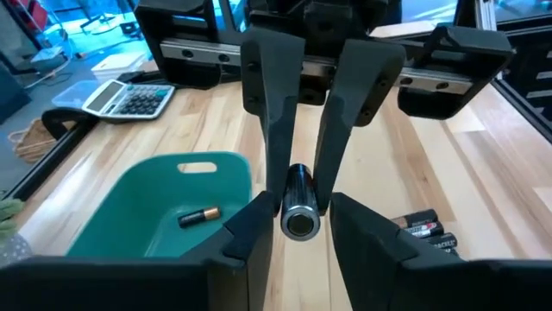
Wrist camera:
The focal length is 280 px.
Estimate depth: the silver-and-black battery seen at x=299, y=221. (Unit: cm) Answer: 9.6 cm
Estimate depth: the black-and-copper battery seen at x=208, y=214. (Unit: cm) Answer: 32.5 cm
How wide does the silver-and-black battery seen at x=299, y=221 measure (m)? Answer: 0.012 m
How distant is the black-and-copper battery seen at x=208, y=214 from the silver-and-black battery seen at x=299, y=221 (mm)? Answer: 249 mm
